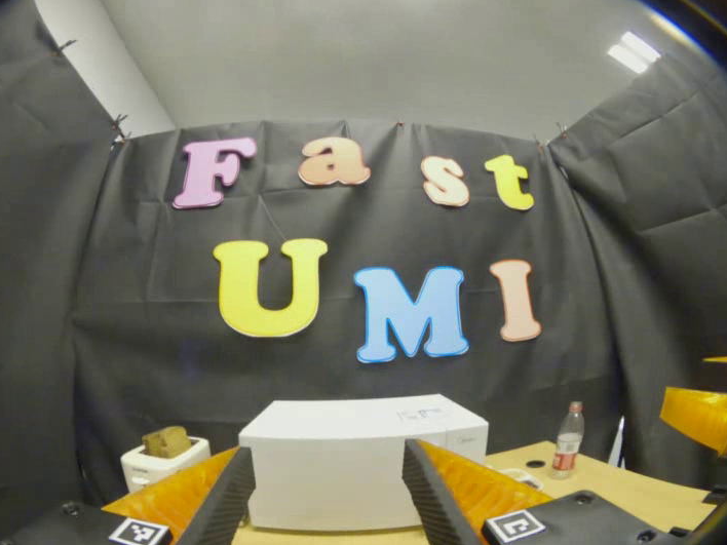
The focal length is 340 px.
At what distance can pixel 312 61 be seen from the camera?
1.847 metres

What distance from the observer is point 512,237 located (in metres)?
1.209

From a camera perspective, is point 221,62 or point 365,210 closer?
point 365,210

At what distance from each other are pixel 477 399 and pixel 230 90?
8.677ft

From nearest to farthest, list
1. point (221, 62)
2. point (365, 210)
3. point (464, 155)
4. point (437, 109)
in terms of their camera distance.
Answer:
point (365, 210), point (464, 155), point (221, 62), point (437, 109)

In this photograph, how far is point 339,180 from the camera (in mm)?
1140

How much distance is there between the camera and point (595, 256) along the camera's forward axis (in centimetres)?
115.8

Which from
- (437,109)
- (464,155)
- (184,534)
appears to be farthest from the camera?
(437,109)

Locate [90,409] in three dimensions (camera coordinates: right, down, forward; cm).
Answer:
(-82.5, 45.9, 65.6)

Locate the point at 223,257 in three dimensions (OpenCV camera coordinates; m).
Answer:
(-0.439, -0.062, 0.966)

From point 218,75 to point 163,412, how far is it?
240.1cm

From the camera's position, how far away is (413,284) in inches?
41.95

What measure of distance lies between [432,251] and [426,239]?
0.176 feet

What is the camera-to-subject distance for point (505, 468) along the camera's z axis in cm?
70.0

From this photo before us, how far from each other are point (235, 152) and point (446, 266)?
3.053ft

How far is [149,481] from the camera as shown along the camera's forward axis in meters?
0.382

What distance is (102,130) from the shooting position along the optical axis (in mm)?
881

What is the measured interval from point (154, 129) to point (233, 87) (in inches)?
26.73

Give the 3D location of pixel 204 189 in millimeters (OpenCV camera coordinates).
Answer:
(-559, -355, 1051)

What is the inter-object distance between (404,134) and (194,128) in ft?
2.941

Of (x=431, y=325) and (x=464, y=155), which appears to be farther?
(x=464, y=155)

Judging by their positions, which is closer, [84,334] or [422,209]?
[84,334]

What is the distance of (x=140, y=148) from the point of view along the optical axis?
1042 mm
